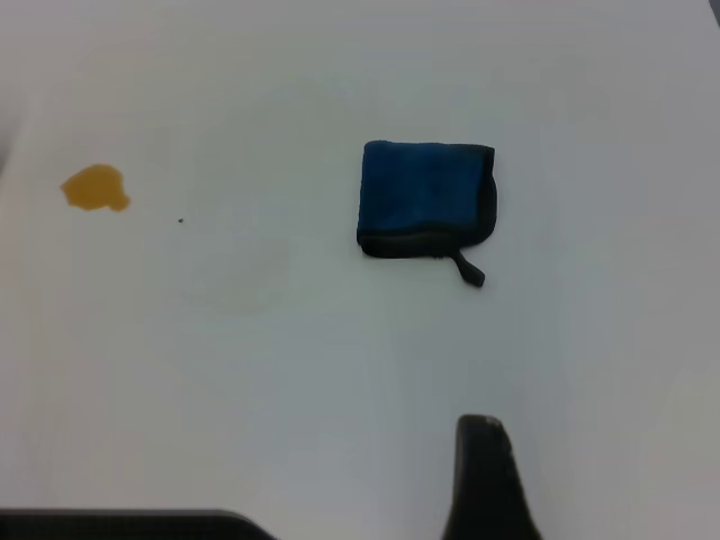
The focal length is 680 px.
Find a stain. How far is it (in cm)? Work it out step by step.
Pixel: (93, 188)
Edge pixels: (61, 186), (123, 188)
Size in the image = √((123 − 61)² + (188 − 186)²) = 62 px
True size ≈ 5.6 cm
Depth = focal length × true size ÷ size in the image = 680 × 5.6 ÷ 62 = 61.4 cm
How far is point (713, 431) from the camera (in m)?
0.476
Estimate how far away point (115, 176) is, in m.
0.622
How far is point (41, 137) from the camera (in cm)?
65.0
